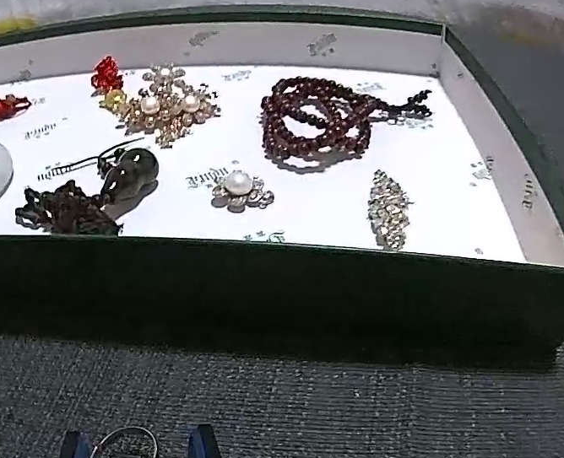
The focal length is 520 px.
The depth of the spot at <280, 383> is 14.2 cm.
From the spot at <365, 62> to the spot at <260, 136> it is 10.5 cm.
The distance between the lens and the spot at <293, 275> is 13.8 cm.
